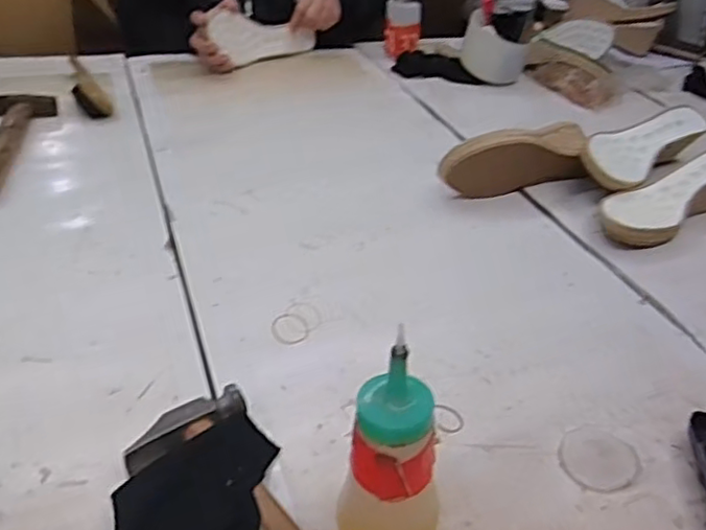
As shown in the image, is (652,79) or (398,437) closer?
(398,437)

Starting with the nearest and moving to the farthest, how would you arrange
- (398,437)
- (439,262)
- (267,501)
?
(398,437)
(267,501)
(439,262)

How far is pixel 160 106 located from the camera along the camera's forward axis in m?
1.070

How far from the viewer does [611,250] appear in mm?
740

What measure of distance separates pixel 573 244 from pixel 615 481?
33.9 cm

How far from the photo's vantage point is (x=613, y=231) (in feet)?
2.475

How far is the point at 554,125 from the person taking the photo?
888 mm

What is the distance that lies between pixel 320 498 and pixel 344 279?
0.256 metres

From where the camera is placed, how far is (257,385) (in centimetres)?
56.8

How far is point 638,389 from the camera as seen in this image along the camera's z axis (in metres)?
0.561

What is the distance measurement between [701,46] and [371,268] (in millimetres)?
1153

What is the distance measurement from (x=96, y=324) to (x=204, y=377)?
0.401ft

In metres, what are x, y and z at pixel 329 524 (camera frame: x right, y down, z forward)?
(-0.014, 0.176, 0.453)

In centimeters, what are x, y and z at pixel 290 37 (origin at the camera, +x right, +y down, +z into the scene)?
(-10.8, -41.9, 126.1)

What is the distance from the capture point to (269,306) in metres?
0.648

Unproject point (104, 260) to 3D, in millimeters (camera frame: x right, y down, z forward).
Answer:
(-248, -3, 711)

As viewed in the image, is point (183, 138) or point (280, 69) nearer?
point (183, 138)

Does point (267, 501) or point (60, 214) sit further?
point (60, 214)

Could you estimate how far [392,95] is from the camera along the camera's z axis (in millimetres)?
1143

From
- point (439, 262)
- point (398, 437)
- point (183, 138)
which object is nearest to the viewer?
point (398, 437)

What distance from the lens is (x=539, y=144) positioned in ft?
2.695

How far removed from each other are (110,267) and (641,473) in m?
0.533

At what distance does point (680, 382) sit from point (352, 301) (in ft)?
1.030
